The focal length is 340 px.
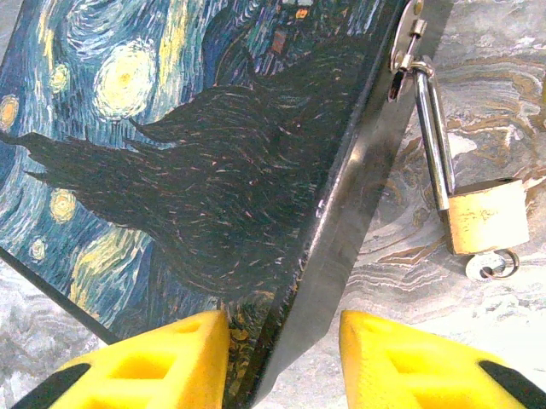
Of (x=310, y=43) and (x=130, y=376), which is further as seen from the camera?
(x=310, y=43)

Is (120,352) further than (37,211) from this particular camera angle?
No

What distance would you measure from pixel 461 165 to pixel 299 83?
0.10 metres

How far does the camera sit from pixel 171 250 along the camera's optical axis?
0.338ft

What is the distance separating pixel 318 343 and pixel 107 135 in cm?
13.3

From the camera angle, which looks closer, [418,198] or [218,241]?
[218,241]

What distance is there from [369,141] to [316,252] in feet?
0.11

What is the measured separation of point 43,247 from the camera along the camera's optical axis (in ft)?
0.43

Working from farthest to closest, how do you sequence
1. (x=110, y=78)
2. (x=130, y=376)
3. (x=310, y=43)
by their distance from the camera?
(x=110, y=78) > (x=310, y=43) > (x=130, y=376)

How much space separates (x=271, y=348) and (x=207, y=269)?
0.092 feet

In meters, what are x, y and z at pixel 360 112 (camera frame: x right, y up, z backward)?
(0.021, 0.023, -0.083)

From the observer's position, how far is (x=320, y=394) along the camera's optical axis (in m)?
0.16

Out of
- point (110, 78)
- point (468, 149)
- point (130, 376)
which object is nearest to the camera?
point (130, 376)

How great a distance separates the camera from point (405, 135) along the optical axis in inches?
6.41

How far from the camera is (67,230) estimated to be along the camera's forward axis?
125mm

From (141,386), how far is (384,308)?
0.12 meters

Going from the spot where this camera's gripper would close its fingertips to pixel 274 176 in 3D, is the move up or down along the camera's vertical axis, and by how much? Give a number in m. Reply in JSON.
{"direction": "up", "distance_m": 0.043}

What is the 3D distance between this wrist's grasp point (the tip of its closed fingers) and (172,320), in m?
0.03

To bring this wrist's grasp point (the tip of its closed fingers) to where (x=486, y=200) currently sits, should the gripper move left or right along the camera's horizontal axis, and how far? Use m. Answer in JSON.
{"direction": "right", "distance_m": 0.073}

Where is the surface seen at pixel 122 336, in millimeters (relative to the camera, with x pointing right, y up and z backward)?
(-50, -43, -108)

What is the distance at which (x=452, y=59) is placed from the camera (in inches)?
6.23

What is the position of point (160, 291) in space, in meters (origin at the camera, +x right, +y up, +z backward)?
(-0.036, -0.027, -0.102)

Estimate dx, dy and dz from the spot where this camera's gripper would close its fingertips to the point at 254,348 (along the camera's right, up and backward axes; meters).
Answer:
(-0.007, -0.003, 0.006)

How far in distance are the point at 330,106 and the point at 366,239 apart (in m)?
0.09

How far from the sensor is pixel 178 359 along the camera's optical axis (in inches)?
2.59

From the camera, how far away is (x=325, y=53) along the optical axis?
0.09 meters

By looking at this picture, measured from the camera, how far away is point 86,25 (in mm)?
133
